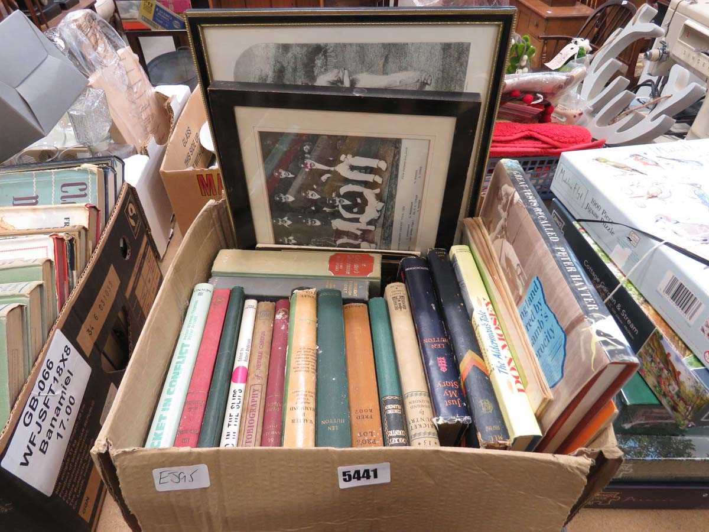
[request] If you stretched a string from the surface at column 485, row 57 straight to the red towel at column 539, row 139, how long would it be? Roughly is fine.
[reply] 366 millimetres
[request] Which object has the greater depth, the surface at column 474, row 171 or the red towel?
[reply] The red towel
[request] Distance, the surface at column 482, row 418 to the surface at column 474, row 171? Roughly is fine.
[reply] 363 millimetres
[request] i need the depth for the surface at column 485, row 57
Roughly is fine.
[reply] 732 millimetres
